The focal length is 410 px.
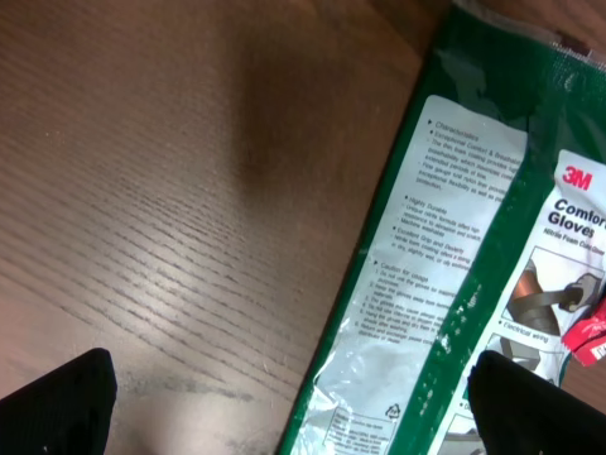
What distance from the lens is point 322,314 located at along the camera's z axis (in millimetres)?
210

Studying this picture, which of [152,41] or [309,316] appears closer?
[152,41]

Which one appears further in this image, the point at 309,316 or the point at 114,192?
the point at 309,316

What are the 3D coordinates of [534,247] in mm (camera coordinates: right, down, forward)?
(110, 9, 198)

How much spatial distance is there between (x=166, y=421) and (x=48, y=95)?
172 mm

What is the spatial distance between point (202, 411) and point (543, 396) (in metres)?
0.19

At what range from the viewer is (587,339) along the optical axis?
0.697 ft

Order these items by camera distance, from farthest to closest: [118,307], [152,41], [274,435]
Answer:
[274,435], [118,307], [152,41]

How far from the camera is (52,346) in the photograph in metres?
0.20

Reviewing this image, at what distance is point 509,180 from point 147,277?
0.583 feet

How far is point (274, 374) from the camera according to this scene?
0.707 ft

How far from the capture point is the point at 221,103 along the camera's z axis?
18.5cm

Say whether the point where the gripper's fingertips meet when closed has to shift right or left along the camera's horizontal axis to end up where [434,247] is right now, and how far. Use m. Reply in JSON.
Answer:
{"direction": "right", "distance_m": 0.066}

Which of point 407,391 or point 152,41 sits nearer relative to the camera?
point 152,41

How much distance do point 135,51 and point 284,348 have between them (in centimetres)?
15.8

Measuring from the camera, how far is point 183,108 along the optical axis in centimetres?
18.4

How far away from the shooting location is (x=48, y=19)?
0.17 meters

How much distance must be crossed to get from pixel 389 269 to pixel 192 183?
10.2cm

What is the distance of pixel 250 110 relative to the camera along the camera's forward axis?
0.612 ft

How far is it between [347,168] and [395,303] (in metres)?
0.07

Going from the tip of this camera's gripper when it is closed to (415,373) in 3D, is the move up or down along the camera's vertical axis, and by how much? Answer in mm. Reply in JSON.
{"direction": "down", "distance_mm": 40}

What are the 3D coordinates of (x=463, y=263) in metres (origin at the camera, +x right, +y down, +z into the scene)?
(0.077, 0.017, 0.198)

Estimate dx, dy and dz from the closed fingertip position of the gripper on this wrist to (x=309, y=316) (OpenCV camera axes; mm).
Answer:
(7, 12, 115)

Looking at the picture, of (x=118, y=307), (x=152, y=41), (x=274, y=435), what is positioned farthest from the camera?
(x=274, y=435)

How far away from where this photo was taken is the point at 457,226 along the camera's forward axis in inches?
7.62

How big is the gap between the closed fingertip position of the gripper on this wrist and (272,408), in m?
0.14

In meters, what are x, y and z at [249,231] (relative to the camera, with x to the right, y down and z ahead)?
(-0.026, 0.002, 0.198)
